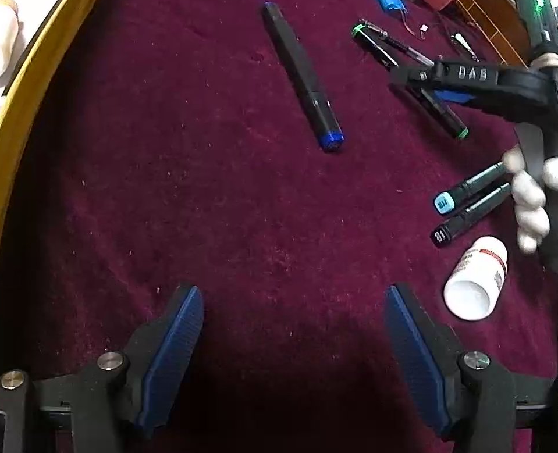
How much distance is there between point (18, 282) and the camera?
0.113m

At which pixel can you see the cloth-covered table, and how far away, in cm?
(206, 141), 18.2 cm

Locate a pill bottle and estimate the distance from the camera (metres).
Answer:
[477,278], 0.182 metres

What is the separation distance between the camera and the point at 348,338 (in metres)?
0.167

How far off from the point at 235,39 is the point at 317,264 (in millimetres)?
168

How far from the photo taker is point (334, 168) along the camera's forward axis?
0.213 m

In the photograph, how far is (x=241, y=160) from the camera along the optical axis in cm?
18.6

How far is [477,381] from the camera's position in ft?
0.219

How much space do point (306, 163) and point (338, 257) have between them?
5.8 centimetres

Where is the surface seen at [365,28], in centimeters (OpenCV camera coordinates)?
(8.5, -19.7, 31.1)

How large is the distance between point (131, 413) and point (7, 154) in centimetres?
10.1

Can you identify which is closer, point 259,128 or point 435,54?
point 259,128

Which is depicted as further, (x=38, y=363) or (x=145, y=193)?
(x=145, y=193)

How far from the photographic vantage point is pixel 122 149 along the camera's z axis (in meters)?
0.158

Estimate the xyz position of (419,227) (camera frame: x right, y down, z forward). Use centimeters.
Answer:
(9.2, 0.1, 22.4)

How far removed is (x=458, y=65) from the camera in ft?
0.678

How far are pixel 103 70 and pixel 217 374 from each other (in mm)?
168

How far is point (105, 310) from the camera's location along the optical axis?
0.413 feet

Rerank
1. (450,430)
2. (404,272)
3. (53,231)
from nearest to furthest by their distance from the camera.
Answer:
(450,430) < (53,231) < (404,272)
